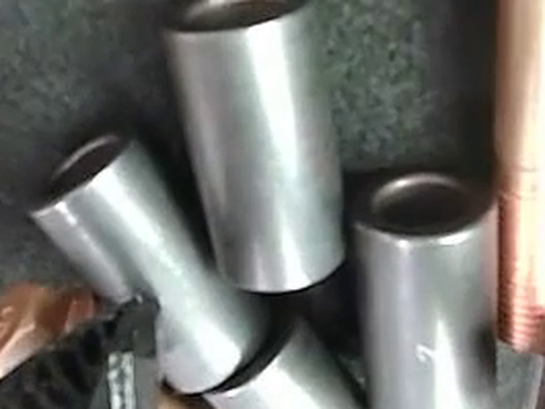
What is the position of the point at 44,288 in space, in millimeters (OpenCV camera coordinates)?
(-31, 12, 125)

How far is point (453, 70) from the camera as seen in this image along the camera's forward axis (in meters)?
0.116

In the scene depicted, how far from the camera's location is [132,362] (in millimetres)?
108

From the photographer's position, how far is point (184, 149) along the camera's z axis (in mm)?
124

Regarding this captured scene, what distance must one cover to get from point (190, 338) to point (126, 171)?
25mm

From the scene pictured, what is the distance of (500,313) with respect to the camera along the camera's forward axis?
0.420ft

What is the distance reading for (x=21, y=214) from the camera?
0.131 meters

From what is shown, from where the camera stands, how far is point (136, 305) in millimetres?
116

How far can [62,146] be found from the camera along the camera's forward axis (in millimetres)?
125

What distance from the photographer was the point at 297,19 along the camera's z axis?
0.334 ft

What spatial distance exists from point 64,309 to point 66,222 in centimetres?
1.9

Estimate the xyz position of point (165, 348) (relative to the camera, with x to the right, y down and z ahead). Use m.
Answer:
(-0.014, 0.019, 0.122)

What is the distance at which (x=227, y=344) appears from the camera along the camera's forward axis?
12.4 centimetres

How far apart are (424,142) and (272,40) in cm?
3.0

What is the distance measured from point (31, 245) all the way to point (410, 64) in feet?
0.196

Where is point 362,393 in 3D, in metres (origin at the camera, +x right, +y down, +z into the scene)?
(0.013, 0.027, 0.137)

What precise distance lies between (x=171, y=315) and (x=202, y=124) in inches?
1.07
